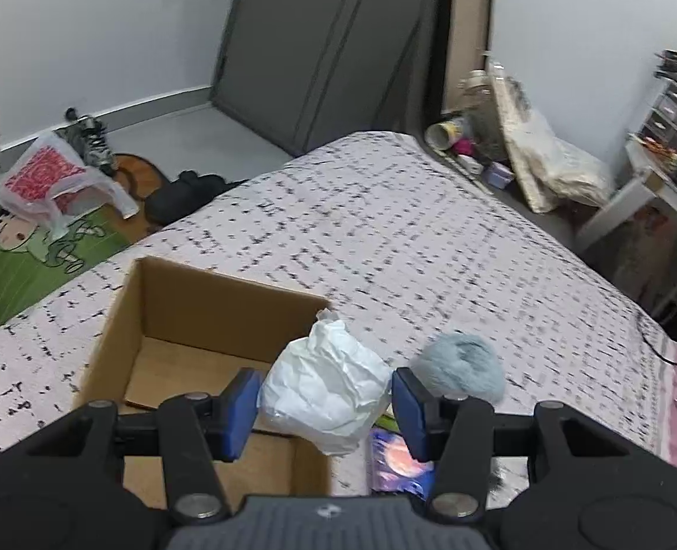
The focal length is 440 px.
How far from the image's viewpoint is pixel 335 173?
0.62m

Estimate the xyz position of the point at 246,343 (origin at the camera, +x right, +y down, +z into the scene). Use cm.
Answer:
(-7.7, 5.7, 35.9)

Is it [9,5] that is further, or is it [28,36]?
[28,36]

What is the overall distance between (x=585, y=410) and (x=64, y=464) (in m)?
0.54

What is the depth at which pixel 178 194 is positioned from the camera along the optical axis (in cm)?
108.7

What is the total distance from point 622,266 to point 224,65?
1539 millimetres

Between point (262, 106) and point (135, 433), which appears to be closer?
point (135, 433)

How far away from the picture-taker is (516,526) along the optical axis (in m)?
0.05

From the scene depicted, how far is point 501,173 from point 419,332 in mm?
561

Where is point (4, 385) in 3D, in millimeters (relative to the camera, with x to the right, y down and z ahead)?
(-262, 88, 264)

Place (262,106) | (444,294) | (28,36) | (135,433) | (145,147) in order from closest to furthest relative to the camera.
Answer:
(135,433), (444,294), (28,36), (145,147), (262,106)

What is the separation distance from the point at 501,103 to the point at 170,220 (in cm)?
84.7

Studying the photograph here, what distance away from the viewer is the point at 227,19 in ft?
4.65

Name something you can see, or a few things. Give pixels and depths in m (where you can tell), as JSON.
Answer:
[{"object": "fluffy light-blue ball", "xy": [460, 365], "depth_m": 0.372}, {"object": "open cardboard box", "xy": [191, 316], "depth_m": 0.341}, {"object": "crumpled white paper-like wad", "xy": [325, 386], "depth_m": 0.137}, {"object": "shiny dark packet", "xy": [400, 462]}, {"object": "green mat", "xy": [8, 263], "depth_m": 0.810}, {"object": "bed", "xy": [420, 246], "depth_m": 0.582}]

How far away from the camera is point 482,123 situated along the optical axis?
934 millimetres

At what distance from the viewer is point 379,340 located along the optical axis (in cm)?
44.2

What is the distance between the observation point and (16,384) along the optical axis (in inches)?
10.61

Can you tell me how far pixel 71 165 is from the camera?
947 mm
